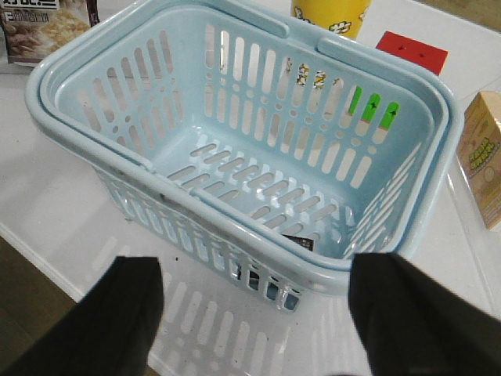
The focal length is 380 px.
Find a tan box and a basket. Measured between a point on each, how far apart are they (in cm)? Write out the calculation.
Tan box: pixel (479, 153), depth ≈ 47.6 cm
Basket: pixel (256, 136), depth ≈ 48.8 cm
Offset in the image plane ≈ 27.4 cm
Depth offset = 48.8 − 47.6 = 1.2 cm
Distance = √(offset in the image plane² + depth offset²) = √(27.4² + 1.2²) = 27.4 cm
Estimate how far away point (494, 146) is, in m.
0.45
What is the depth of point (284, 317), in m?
0.39
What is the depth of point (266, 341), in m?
0.38
